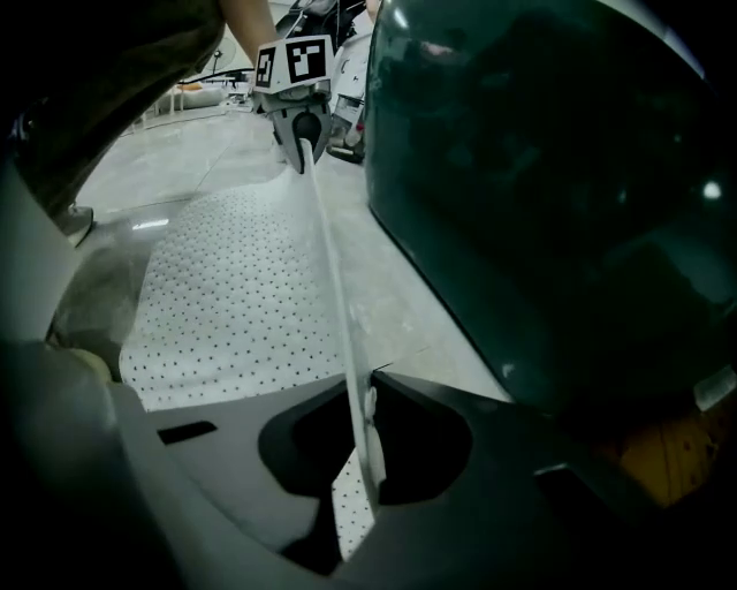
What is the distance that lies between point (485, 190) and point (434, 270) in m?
0.169

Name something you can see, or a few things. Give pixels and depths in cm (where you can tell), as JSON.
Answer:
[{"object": "mat", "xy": [230, 288], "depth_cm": 20.1}, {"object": "bathtub wall", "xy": [553, 196]}]

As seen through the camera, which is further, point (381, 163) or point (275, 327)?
point (381, 163)

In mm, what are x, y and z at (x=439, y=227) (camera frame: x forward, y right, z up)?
(290, 123, 109)

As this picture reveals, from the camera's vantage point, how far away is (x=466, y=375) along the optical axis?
264 millimetres

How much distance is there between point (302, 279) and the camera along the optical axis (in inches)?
9.61

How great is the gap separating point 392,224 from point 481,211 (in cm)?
21.1

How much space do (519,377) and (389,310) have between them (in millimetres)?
271

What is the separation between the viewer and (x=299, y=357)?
18.5 cm

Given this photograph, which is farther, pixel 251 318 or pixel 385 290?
pixel 385 290

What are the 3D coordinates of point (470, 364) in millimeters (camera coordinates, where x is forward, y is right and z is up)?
(280, 184, -140)

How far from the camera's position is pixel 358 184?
21.80 inches

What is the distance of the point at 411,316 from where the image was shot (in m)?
0.297

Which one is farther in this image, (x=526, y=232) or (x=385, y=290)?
(x=385, y=290)

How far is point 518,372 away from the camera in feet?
0.777

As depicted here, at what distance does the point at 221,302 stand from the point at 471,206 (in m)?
0.375

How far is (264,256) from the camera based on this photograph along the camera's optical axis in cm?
24.5

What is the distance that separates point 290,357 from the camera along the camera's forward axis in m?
0.181
